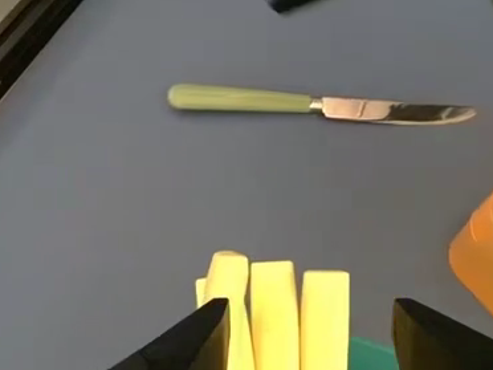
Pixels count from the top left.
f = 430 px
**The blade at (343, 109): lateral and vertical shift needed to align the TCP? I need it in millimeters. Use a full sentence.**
Depth aside, aligning with the blade at (343, 109) needs a move of 41 millimetres right and 39 millimetres up.

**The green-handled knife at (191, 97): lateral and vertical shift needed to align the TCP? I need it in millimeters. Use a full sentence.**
Depth aside, aligning with the green-handled knife at (191, 97) needs a move of 64 millimetres left and 47 millimetres up.

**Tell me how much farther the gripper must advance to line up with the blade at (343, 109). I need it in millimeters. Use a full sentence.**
Only counting the approach direction, the blade at (343, 109) is forward of the fingertip plane by 223 millimetres.

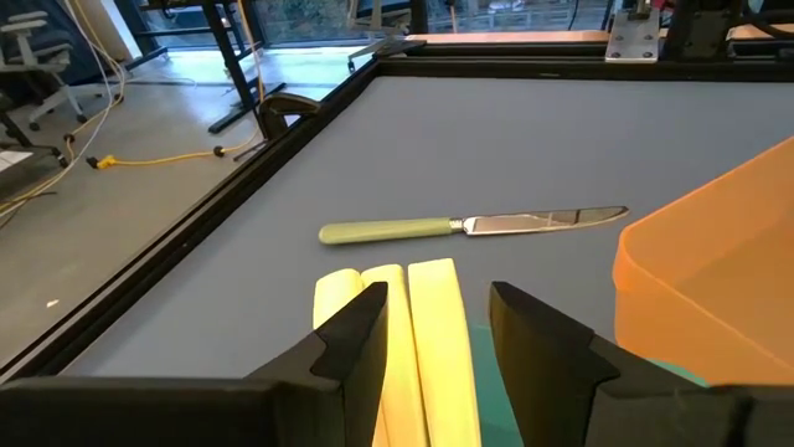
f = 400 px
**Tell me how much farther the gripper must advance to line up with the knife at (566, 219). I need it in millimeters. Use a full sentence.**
Only counting the approach direction, the knife is forward of the fingertip plane by 166 millimetres.

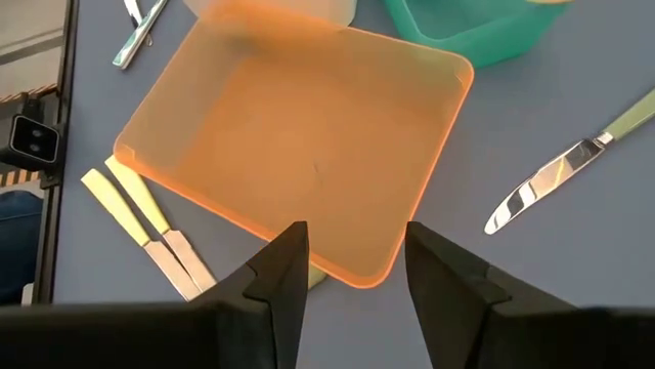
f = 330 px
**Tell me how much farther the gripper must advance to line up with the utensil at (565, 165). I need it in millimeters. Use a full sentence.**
Only counting the approach direction, the utensil at (565, 165) is forward of the fingertip plane by 163 millimetres.

